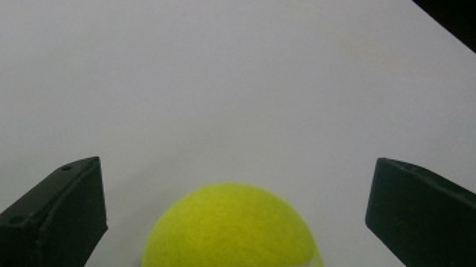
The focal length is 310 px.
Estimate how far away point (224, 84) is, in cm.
19.6
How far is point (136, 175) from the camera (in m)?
0.156
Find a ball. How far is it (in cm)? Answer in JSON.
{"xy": [234, 262], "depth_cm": 8.7}
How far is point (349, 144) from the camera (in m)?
0.205
